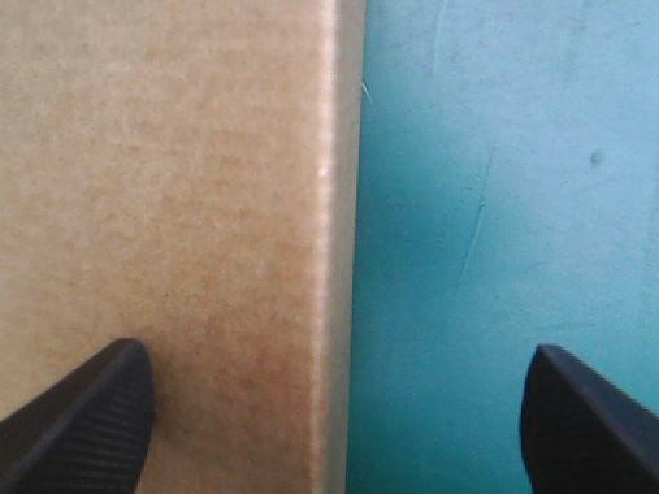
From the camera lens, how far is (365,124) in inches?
8.05

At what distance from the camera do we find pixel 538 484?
11.5cm

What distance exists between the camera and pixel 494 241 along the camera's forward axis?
20.8 centimetres

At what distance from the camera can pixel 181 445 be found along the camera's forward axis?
13.1 cm

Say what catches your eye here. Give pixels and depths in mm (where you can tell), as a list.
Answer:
- teal-green cover (540, 133): 200 mm
- brown board (151, 172)

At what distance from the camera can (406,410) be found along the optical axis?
0.728 ft

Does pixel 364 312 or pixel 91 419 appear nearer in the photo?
pixel 91 419

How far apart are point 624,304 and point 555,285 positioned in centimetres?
2.2

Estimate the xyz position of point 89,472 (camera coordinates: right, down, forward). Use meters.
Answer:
(-0.035, 0.033, 0.097)

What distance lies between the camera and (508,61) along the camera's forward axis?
197 mm

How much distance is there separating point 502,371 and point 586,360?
0.027 m

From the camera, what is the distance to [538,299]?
21.0 cm

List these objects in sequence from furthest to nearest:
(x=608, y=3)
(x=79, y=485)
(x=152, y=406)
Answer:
(x=608, y=3) > (x=152, y=406) > (x=79, y=485)

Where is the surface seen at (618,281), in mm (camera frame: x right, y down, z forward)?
(92, 11, 207)

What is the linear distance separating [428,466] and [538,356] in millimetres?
123

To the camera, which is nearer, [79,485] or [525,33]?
[79,485]

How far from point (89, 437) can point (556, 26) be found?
17.1 centimetres

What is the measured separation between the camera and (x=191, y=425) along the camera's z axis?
0.421 feet
